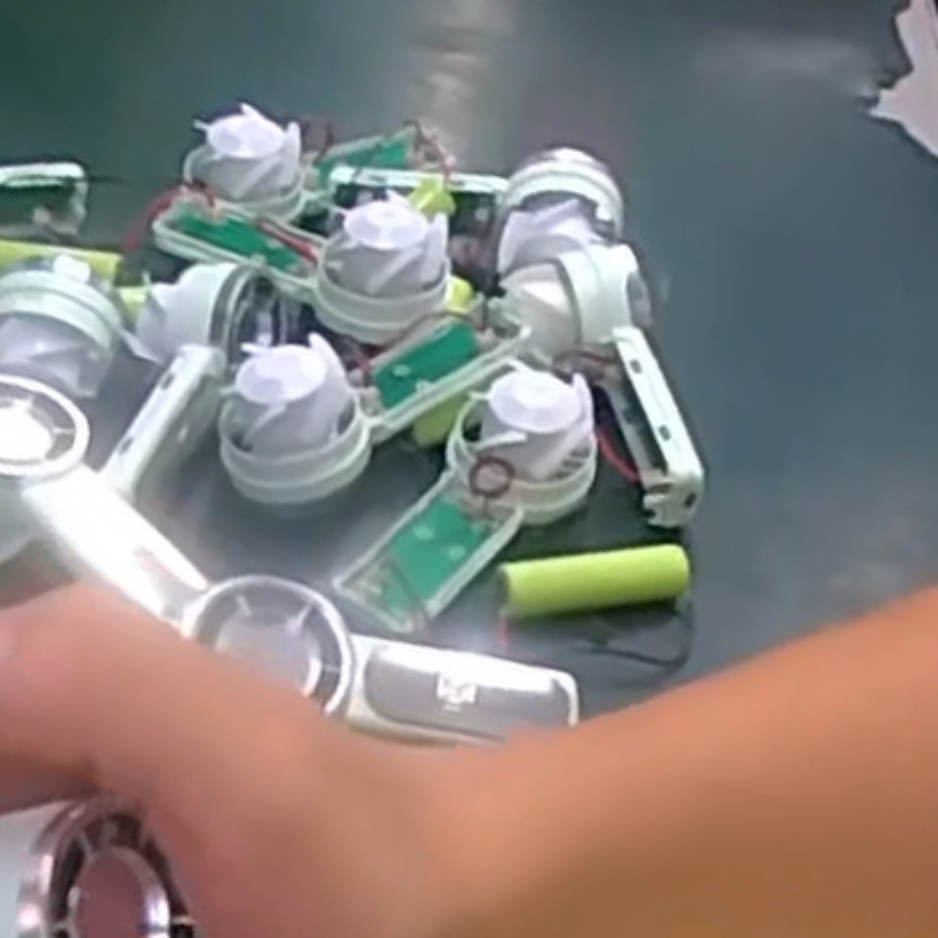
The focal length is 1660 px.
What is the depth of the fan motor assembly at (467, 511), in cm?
44.5
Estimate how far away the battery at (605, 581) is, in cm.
43.7
